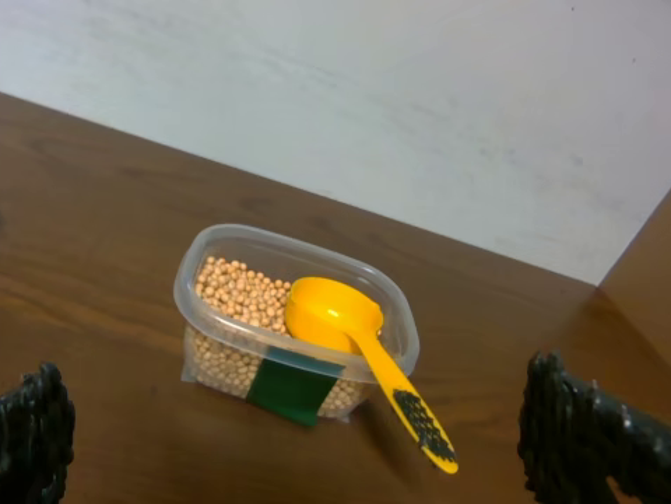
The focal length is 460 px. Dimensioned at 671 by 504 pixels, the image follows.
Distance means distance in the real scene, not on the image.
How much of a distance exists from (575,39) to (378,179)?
0.278 meters

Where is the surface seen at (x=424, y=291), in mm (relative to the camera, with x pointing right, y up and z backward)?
(95, -43, -508)

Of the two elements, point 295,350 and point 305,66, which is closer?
point 295,350

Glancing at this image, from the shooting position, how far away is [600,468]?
72 millimetres

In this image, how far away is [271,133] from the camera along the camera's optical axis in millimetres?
576

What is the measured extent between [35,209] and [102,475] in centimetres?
25.9

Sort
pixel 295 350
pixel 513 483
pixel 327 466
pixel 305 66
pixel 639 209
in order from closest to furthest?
pixel 295 350, pixel 327 466, pixel 513 483, pixel 305 66, pixel 639 209

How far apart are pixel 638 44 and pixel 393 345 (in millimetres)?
514

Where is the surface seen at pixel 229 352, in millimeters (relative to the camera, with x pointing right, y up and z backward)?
(-62, -58, -261)

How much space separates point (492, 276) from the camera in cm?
61.2

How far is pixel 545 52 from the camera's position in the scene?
0.564 metres

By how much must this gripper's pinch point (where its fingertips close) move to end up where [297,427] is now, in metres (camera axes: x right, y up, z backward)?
(-0.015, -0.079, -0.198)

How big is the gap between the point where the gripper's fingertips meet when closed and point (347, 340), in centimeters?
18.3

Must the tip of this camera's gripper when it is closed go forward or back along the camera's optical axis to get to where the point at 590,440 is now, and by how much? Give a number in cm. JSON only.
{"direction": "back", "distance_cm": 1.9}

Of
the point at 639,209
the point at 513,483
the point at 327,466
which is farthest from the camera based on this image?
the point at 639,209

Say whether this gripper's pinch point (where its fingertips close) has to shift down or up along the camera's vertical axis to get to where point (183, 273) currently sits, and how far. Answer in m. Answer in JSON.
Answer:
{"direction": "up", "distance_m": 0.021}

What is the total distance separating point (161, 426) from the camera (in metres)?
0.254

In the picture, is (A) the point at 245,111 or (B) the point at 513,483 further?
(A) the point at 245,111

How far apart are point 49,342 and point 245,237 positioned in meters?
0.146

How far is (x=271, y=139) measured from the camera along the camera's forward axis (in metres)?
0.580

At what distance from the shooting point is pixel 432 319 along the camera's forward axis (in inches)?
18.34

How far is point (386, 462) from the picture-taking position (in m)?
0.296

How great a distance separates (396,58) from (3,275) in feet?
1.530

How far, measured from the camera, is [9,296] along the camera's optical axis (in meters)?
0.288

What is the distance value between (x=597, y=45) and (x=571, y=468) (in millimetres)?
624

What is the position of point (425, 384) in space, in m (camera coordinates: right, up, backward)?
(0.071, -0.106, -0.373)
